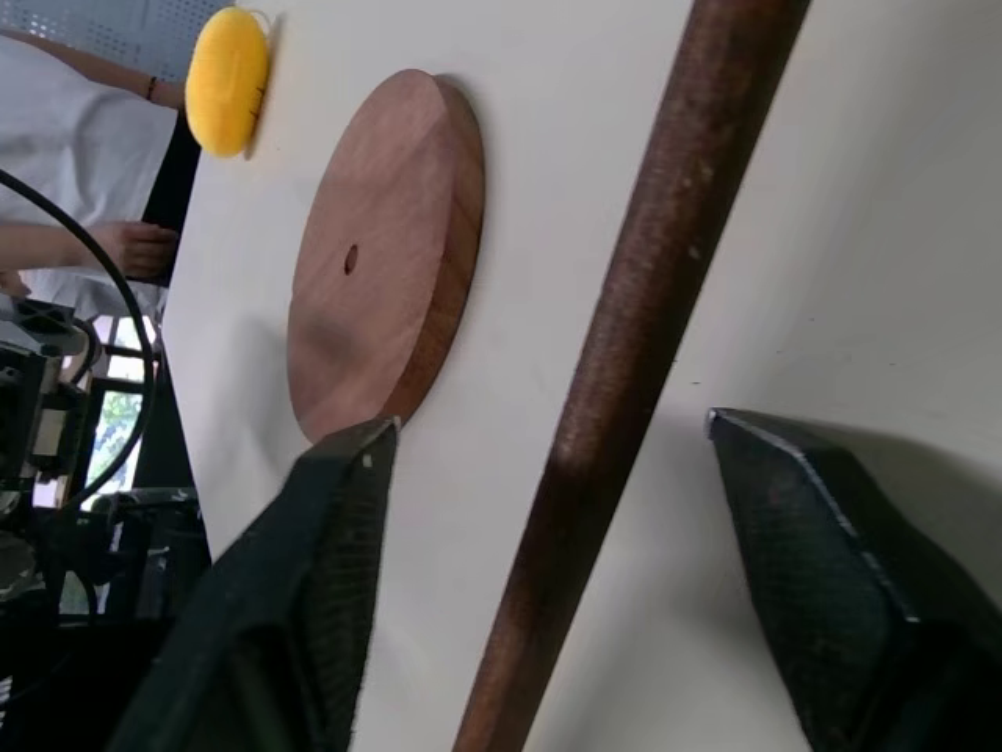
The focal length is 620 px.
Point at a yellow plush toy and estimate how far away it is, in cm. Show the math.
Pixel: (224, 90)
Edges: (190, 73), (263, 90)
Size in pixels = √((263 − 190)² + (90 − 73)²) = 75 px
True size ≈ 5.2 cm
Depth = focal length × true size / size in pixels = 620 × 5.2 / 75 = 43.0 cm
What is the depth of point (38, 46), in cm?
104.7
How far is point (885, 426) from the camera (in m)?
0.087
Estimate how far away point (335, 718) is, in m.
0.071
